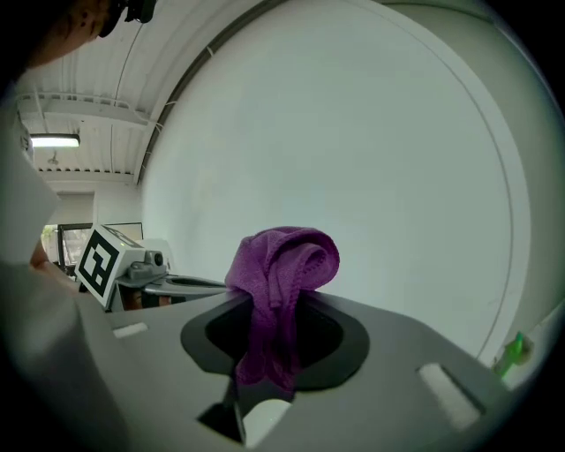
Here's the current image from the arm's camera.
Could you tell me how far apart point (320, 149) and point (267, 219) really are?
Answer:
218 mm
For this image, determine the depth of point (334, 194).
Answer:
273 mm
Point (298, 276) and point (380, 193): which of them is farther from the lens?
Answer:
point (380, 193)
I'd like the distance from the camera to point (349, 236).
Answer:
261 mm
How far from the camera would you say point (320, 149) is?
Answer:
279 mm
Quick one: point (267, 219) nearer the lens than point (380, 181)? (Y/N)
Answer:
N
If you measured straight from point (349, 236) to point (334, 194) with a ruler, what would you get?
Answer:
94 mm
